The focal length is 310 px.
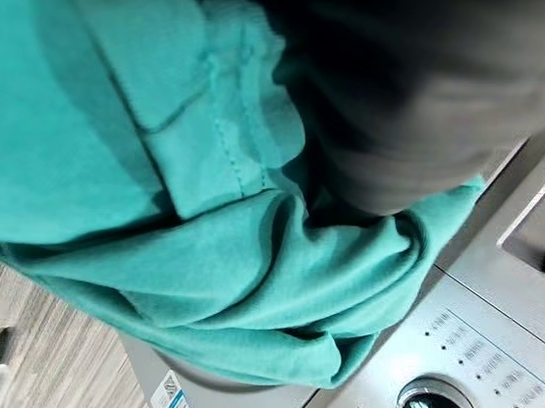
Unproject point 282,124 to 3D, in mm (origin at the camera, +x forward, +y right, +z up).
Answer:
(76, 2, 20)

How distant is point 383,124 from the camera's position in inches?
2.52

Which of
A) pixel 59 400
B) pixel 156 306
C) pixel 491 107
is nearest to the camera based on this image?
pixel 491 107

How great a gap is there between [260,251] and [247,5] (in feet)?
0.185

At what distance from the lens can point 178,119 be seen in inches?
2.62

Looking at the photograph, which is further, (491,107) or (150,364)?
(150,364)

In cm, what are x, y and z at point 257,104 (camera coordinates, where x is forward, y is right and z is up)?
(7.3, -0.3, 2.3)

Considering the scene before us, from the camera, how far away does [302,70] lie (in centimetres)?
7.1

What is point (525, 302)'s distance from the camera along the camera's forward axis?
0.209 m

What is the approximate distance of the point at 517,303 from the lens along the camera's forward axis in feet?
0.693

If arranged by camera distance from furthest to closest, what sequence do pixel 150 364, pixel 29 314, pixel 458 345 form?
pixel 29 314, pixel 150 364, pixel 458 345

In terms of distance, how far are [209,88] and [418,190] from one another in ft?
0.188

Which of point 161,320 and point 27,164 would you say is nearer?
point 27,164

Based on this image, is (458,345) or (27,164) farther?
(458,345)

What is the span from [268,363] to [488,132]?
0.298ft

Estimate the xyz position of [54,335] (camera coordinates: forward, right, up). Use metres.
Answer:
(0.846, -0.591, -0.359)

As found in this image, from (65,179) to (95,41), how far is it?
1.13 inches

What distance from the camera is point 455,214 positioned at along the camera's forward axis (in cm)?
9.3

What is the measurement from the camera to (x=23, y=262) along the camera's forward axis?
7.6cm

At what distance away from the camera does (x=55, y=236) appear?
2.91 inches

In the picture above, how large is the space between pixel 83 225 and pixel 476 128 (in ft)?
0.297

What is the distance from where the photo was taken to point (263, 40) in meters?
0.066

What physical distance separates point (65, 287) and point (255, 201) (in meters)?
0.057
